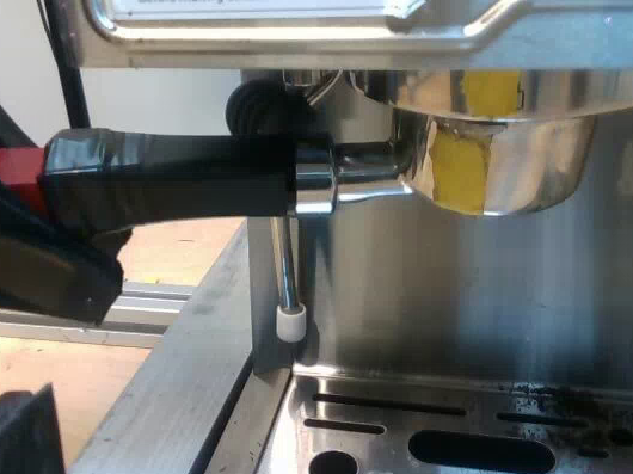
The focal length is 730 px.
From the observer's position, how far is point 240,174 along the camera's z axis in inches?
8.54

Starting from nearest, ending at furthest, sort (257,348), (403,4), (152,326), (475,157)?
(403,4)
(475,157)
(257,348)
(152,326)

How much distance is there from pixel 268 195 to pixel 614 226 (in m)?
0.141

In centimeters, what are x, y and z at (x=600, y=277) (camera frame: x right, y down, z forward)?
(11.3, 1.6, 28.9)

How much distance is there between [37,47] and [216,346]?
0.813 m

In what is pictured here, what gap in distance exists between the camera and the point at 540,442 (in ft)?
0.947

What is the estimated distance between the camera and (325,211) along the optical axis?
227 millimetres

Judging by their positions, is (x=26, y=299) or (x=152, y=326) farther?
(x=152, y=326)

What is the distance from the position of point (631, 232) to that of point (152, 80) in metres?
1.026

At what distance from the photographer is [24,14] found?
3.346 feet

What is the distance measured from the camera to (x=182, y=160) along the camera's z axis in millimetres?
217

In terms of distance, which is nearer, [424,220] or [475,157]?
[475,157]

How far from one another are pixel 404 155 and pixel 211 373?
170 mm

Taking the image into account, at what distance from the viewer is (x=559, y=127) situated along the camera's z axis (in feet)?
0.650

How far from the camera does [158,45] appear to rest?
159 mm

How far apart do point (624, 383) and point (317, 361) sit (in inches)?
5.26

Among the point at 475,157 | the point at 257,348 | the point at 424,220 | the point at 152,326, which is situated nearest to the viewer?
the point at 475,157

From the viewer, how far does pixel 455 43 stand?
14.8 cm

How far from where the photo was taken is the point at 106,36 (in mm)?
161

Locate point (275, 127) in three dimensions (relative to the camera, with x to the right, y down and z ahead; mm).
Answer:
(-15, -41, 276)

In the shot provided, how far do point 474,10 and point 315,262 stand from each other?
18.0cm

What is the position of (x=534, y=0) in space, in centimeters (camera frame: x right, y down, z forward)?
(4.2, -4.5, 14.1)
